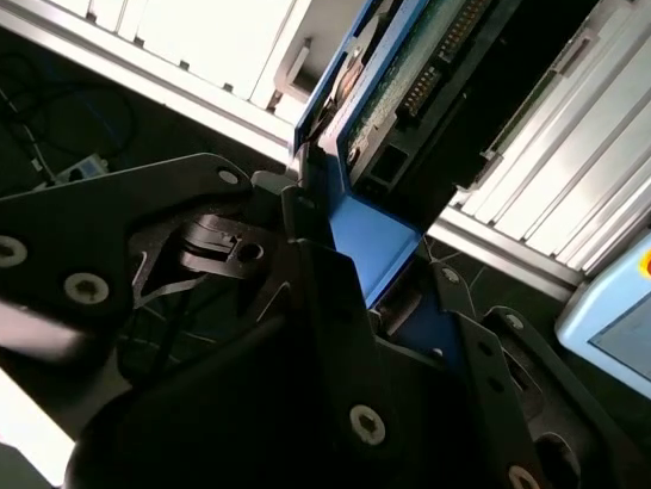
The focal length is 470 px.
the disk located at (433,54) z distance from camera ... 119 mm
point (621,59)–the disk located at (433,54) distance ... 361 mm
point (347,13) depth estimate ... 357 mm
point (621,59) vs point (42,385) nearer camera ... point (42,385)
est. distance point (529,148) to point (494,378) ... 384 mm
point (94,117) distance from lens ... 1230 mm
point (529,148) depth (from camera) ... 427 mm
